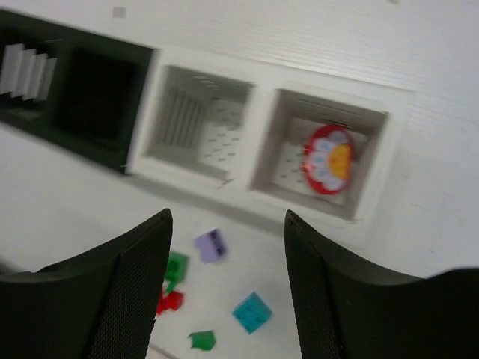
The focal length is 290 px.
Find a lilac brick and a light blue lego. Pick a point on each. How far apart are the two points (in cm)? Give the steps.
Lilac brick: pixel (210, 243), depth ~ 33.0 cm
Light blue lego: pixel (251, 312), depth ~ 33.3 cm
Gap in the image plane ~ 9.2 cm
Depth gap = 33.3 - 33.0 = 0.3 cm
Distance = sqrt(gap in the image plane**2 + depth gap**2) = sqrt(9.2**2 + 0.3**2) = 9.2 cm
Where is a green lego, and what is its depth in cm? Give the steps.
Position in the image: (203, 340)
Edges: (191, 342), (215, 339)
Size in pixels = sqrt((215 - 191)**2 + (342 - 339)**2) = 24 px
Actual size ~ 3.1 cm
Distance = focal length * actual size / size in pixels = 290 * 3.1 / 24 = 37.5 cm
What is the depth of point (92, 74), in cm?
28.3
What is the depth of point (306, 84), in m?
0.20
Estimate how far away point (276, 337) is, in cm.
34.6
